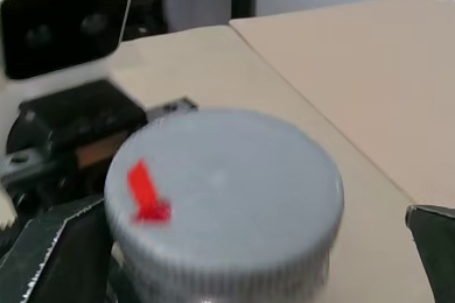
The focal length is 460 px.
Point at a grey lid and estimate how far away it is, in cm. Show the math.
Position in the image: (253, 190)
Opposite edges: (106, 208), (341, 182)
Apparent span = √((341 − 106)² + (208 − 182)²) = 236 px
True span ≈ 4.7 cm
Depth = focal length × true span / apparent span = 460 × 4.7 / 236 = 9.2 cm
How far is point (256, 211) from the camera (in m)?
0.086
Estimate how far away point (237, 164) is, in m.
0.096
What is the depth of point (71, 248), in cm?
7.4
